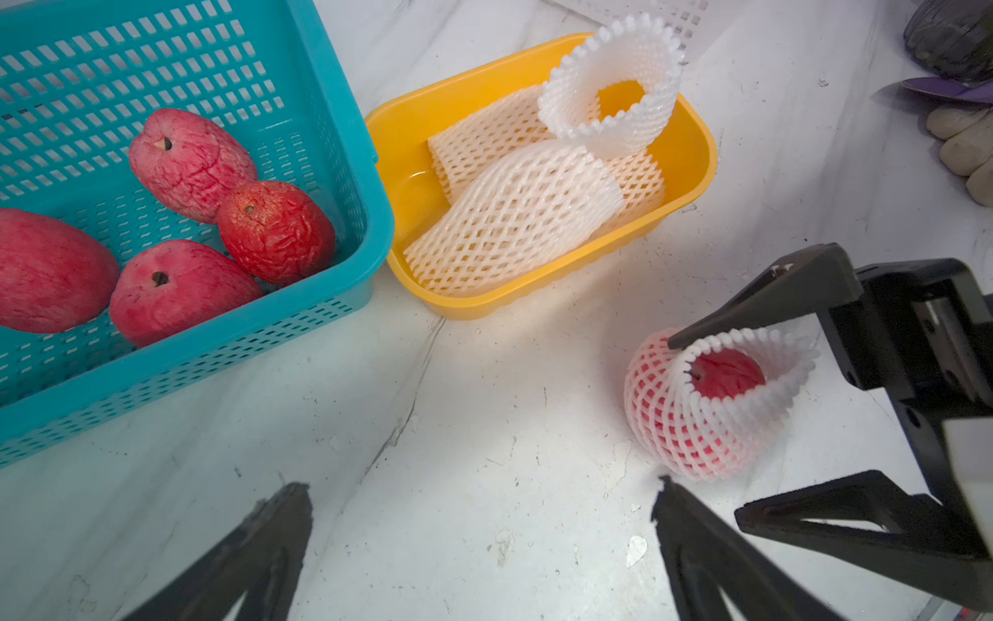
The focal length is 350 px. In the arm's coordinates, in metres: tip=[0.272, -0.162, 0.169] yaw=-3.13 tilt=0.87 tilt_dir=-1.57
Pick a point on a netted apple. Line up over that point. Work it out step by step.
Netted apple: at (694, 415)
Going straight down, the gripper lands at: (488, 480)
Offset right in the picture ≈ 0.109 m
Offset up in the picture ≈ 0.031 m
Picture right, in the arm's axes = (cos(yaw), sin(yaw)) = (cos(-3.13), sin(-3.13)) = (-1.000, -0.012)
Picture up, in the arm's axes = (-sin(yaw), cos(yaw)) = (0.012, -1.000)
Move = offset right × picture right + offset up × picture up = 0.109 × (-1.000, -0.012) + 0.031 × (0.012, -1.000) = (-0.109, -0.032) m
Target = tip + move = (0.272, -0.162) + (-0.109, -0.032) = (0.163, -0.194) m
Distance to move = √((-0.109)² + (-0.032)²) = 0.114 m
Already lined up (within 0.02 m)? 0.114 ≥ 0.02, so no
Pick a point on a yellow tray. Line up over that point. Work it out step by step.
Yellow tray: at (466, 305)
Going straight down, the gripper lands at: (488, 480)
Offset right in the picture ≈ -0.013 m
Offset up in the picture ≈ 0.090 m
Picture right, in the arm's axes = (cos(yaw), sin(yaw)) = (cos(-3.13), sin(-3.13)) = (-1.000, -0.012)
Picture up, in the arm's axes = (-sin(yaw), cos(yaw)) = (0.012, -1.000)
Move = offset right × picture right + offset up × picture up = -0.013 × (-1.000, -0.012) + 0.090 × (0.012, -1.000) = (0.014, -0.090) m
Target = tip + move = (0.272, -0.162) + (0.014, -0.090) = (0.286, -0.252) m
Distance to move = √(0.014² + (-0.090)²) = 0.091 m
Already lined up (within 0.02 m)? 0.091 ≥ 0.02, so no
